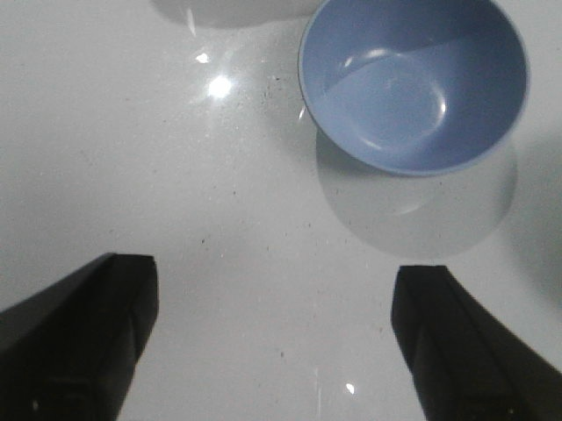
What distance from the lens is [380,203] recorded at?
0.960ft

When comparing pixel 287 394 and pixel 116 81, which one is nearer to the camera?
pixel 287 394

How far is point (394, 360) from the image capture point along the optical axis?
265mm

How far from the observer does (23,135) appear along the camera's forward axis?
0.314m

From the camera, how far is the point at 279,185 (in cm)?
29.8

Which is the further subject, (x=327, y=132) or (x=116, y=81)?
(x=116, y=81)

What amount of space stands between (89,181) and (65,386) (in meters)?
0.256

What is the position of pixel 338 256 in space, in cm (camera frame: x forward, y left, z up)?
(28.4, -3.7, -4.3)

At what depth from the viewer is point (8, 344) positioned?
0.236 ft

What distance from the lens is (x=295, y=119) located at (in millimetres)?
311

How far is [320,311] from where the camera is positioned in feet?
0.901

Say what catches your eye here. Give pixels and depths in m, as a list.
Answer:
- blue bowl [413,83]: 0.311 m

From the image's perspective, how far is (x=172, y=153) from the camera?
1.004 feet

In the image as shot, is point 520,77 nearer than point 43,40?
Yes

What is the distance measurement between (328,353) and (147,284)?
196mm

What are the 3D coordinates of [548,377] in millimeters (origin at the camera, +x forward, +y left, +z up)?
(73, -45, -31)

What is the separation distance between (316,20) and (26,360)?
0.808ft

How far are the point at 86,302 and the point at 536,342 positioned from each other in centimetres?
27.5
